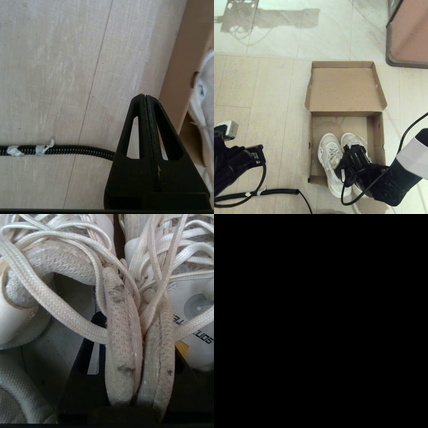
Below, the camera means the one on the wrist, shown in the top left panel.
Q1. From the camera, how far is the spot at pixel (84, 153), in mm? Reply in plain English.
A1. From the lens, the spot at pixel (84, 153) is about 440 mm away.

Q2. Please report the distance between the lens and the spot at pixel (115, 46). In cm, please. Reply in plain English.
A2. From the lens, the spot at pixel (115, 46) is about 38.7 cm away.

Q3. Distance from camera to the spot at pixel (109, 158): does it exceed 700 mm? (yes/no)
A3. no

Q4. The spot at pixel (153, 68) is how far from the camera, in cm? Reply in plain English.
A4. The z-distance from the camera to the spot at pixel (153, 68) is 40.6 cm.

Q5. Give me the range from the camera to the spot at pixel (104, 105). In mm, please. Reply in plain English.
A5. In this image, the depth of the spot at pixel (104, 105) is roughly 425 mm.

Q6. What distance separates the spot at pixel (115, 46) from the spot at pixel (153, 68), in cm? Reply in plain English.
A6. Straight-line distance, the spot at pixel (115, 46) to the spot at pixel (153, 68): 9.1 cm.

